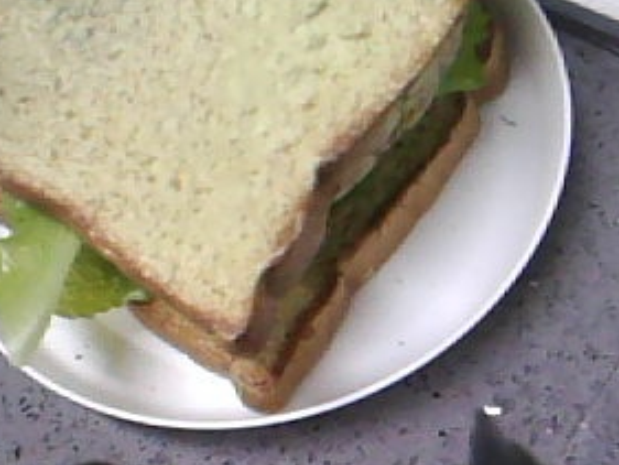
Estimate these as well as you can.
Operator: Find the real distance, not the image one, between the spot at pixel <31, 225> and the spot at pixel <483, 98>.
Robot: 13.3 cm
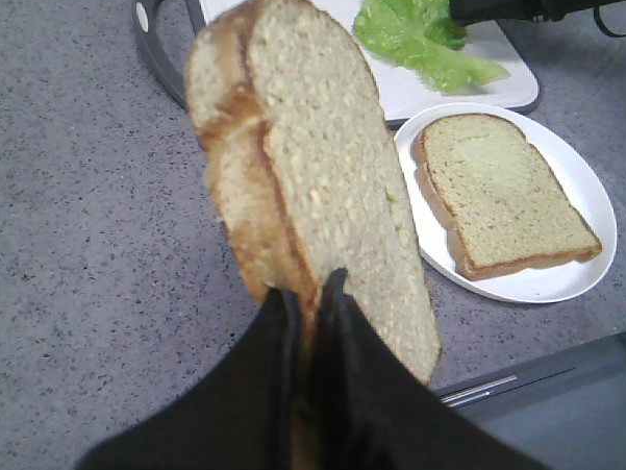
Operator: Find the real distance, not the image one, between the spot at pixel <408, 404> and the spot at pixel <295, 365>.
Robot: 3.7 cm
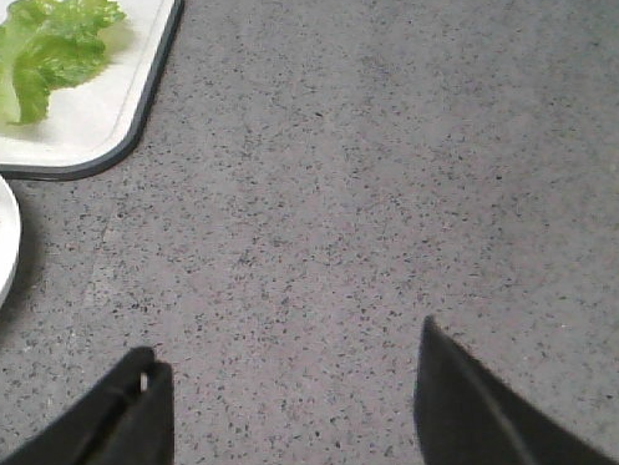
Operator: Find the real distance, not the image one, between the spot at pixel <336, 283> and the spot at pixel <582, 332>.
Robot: 12.6 cm
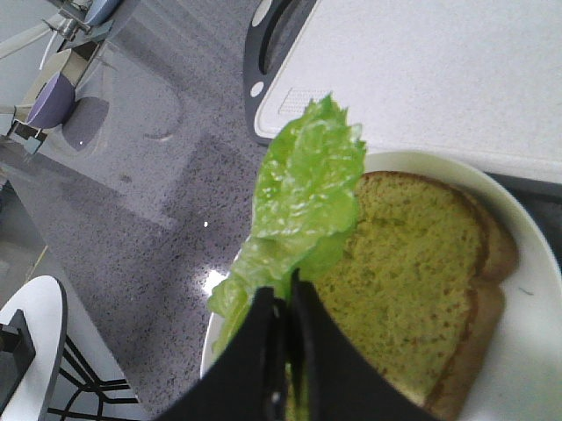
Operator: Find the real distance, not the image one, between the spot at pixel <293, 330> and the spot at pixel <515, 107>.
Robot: 16.7 cm
